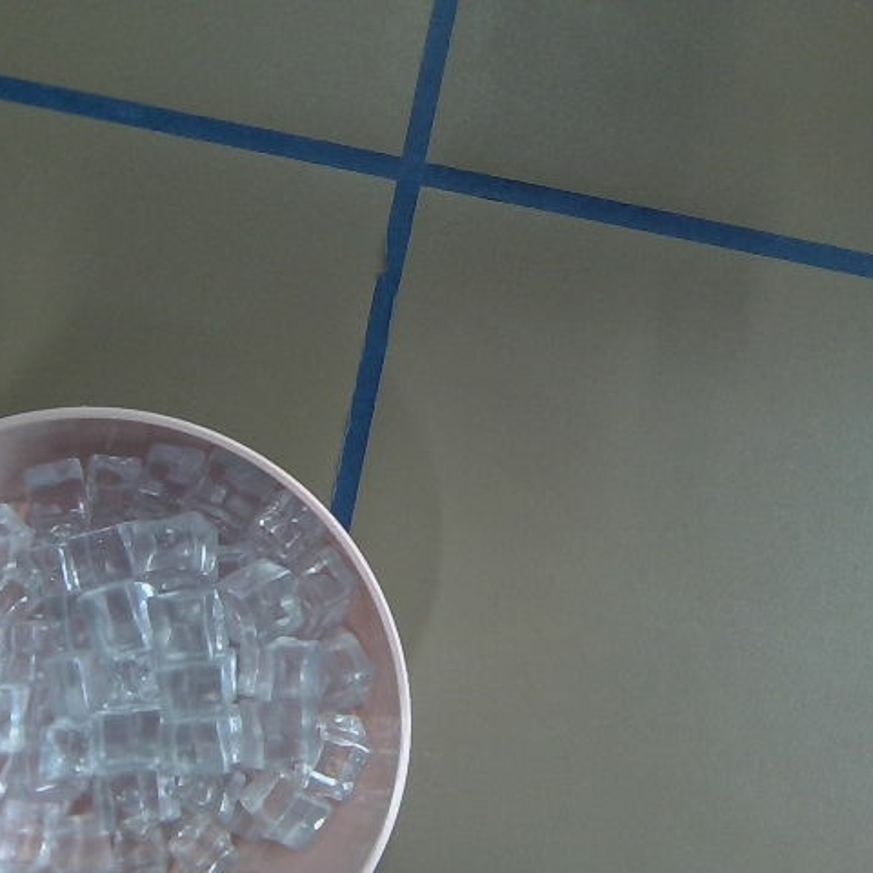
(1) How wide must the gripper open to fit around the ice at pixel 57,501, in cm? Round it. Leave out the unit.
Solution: 2
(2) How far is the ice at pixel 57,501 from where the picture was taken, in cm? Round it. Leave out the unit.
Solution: 31
